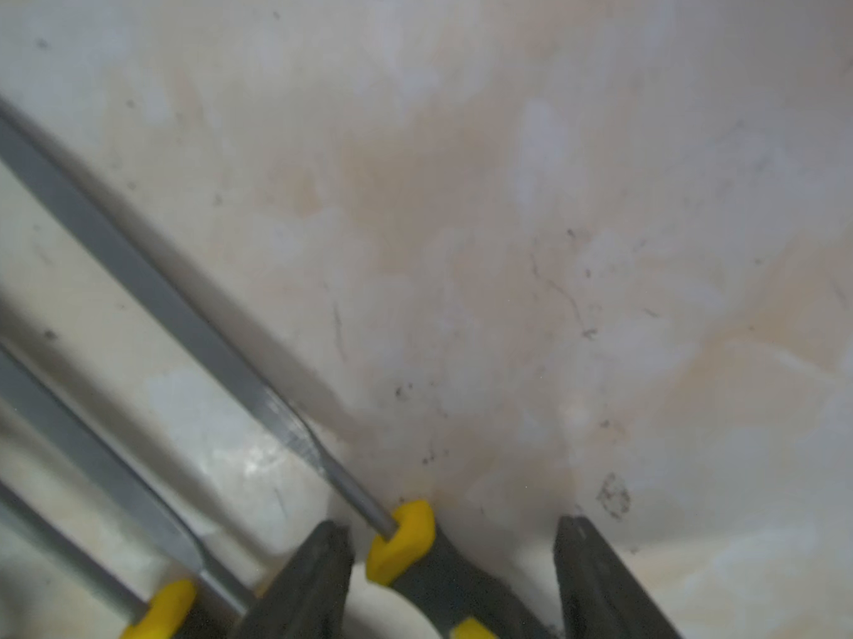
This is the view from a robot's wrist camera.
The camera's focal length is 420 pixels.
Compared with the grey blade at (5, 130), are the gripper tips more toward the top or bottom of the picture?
bottom
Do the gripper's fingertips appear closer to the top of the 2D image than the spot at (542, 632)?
yes
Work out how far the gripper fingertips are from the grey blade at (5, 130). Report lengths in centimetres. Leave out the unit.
10.8
